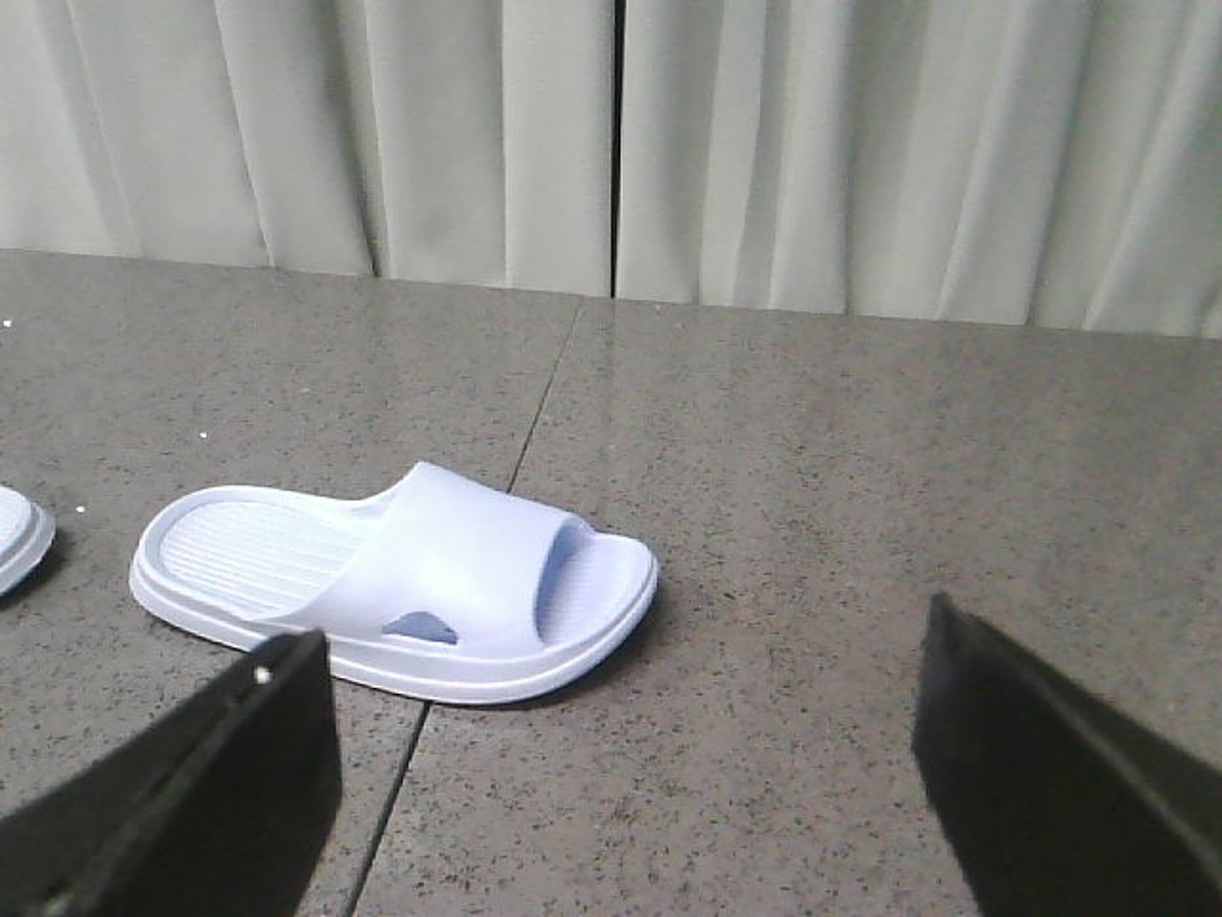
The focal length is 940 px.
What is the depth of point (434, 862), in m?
0.335
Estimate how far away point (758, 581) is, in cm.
47.1
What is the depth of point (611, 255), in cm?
76.2
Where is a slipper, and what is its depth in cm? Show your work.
Position in the image: (455, 591)
Edges: (363, 683), (426, 463)
Apparent size = √((426 − 363)² + (683 − 463)²) = 229 px
True size ≈ 10.2 cm
Distance = focal length × true size / apparent size = 940 × 10.2 / 229 = 41.9 cm
